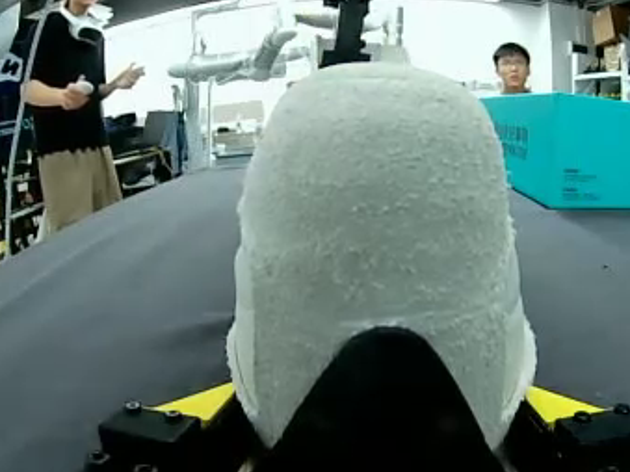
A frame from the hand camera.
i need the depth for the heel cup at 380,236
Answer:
2.7 in
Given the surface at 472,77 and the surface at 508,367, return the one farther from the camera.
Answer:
the surface at 472,77
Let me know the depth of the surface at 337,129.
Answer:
2.7 in
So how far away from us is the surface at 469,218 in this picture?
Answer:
2.7 in
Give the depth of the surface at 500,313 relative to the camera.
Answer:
2.9 in
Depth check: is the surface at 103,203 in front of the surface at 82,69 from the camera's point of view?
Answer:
no
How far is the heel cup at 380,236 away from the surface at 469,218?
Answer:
0.7 in
